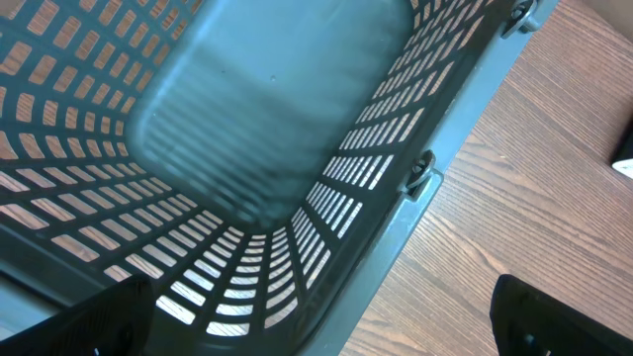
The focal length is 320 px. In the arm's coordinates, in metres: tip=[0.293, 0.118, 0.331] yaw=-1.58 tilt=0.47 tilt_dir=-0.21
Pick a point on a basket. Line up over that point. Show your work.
Basket: pixel (212, 151)
Going straight down, the gripper lands at: (293, 205)
Offset right in the image ≈ -0.103 m
Offset up in the image ≈ 0.068 m
Image right, in the arm's axes = (cos(yaw), sin(yaw)) = (cos(-1.58), sin(-1.58)) = (-0.009, -1.000)
Image up, in the arm's axes = (-sin(yaw), cos(yaw)) = (1.000, -0.009)
Move = offset right · image right + offset up · image up = -0.103 · (-0.009, -1.000) + 0.068 · (1.000, -0.009) = (0.069, 0.102) m
New position = tip + move = (0.293, 0.118) + (0.069, 0.102) = (0.362, 0.220) m
Distance to move = √(0.069² + 0.102²) = 0.123 m
Already lined up (within 0.02 m)? 0.123 ≥ 0.02, so no
